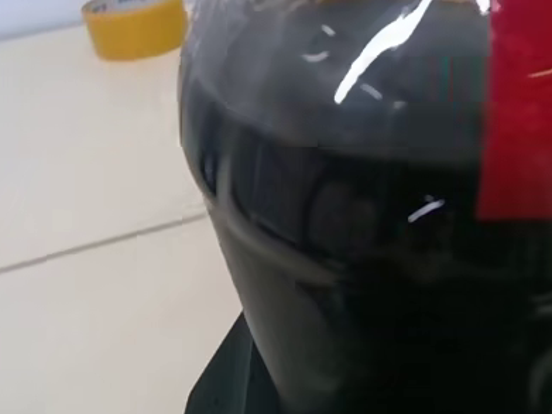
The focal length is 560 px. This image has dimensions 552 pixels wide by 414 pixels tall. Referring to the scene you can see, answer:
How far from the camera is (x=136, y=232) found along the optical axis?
26.1 cm

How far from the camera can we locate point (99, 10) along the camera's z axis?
1.517 feet

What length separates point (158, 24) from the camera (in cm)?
44.7

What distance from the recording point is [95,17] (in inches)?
17.17

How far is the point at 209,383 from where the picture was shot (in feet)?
0.233

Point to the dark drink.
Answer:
(431, 301)
